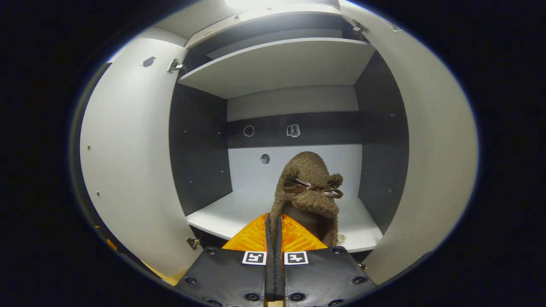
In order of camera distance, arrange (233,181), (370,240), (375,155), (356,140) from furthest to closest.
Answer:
(233,181), (356,140), (375,155), (370,240)

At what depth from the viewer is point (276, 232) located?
0.321ft

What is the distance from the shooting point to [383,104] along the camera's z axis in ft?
0.63

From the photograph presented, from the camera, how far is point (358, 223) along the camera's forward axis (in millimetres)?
254

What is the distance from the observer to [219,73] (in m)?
0.28

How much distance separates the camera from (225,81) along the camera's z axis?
0.34 meters

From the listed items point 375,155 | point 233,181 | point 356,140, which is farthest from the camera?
point 233,181

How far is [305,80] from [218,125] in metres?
0.35

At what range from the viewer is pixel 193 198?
344 mm

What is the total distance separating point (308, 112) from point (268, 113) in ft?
0.46

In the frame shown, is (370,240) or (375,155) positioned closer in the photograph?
(370,240)

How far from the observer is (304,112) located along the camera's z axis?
0.43m

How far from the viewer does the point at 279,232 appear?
0.313ft

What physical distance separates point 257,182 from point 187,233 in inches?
13.02

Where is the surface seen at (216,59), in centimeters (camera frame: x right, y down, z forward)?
(-13.6, -26.0, 22.4)

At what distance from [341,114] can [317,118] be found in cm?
8.5

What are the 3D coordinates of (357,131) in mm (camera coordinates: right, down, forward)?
(272, -93, 379)

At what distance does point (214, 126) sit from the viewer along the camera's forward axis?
448 millimetres

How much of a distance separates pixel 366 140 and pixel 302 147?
21.0cm

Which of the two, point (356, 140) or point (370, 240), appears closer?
point (370, 240)

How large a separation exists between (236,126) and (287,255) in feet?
1.67

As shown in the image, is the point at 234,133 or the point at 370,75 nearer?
the point at 370,75

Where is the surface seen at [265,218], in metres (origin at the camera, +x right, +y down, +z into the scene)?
(-0.008, 0.070, 0.123)
